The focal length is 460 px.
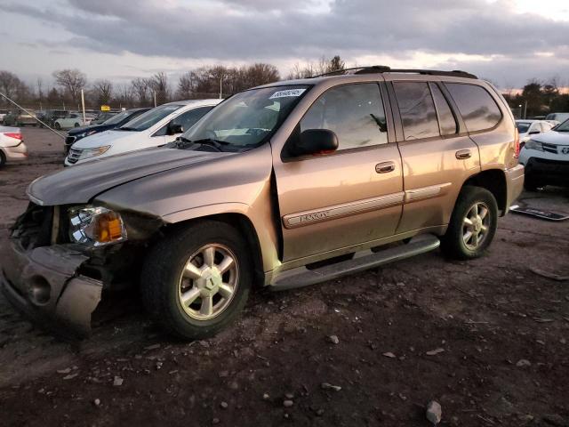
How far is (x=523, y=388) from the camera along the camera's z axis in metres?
2.64

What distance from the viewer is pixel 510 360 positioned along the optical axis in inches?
115

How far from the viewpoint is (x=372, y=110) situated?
3902 mm

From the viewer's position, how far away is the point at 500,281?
4289 mm

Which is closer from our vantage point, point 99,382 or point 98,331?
point 99,382

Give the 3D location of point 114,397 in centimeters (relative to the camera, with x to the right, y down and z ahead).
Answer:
(-93, 101, 254)

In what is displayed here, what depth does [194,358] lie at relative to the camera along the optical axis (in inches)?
115

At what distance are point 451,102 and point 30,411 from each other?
4167 millimetres

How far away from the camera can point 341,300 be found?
3830mm

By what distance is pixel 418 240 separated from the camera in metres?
4.37

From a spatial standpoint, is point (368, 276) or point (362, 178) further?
point (368, 276)

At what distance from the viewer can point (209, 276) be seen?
10.1ft

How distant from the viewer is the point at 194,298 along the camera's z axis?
3043mm

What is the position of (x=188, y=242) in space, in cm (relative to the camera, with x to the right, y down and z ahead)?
(-60, 18, 291)

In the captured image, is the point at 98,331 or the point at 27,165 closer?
the point at 98,331

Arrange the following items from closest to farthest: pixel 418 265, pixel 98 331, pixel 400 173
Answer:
pixel 98 331 → pixel 400 173 → pixel 418 265

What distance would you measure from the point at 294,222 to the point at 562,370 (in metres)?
1.92

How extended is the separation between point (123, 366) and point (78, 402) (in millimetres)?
369

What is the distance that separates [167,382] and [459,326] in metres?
2.08

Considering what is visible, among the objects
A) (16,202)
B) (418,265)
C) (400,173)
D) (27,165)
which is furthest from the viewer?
(27,165)

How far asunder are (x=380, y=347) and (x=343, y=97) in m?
1.96

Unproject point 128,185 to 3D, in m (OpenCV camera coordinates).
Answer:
(-0.98, -0.18, 2.90)

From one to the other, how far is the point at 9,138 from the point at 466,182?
11.6m
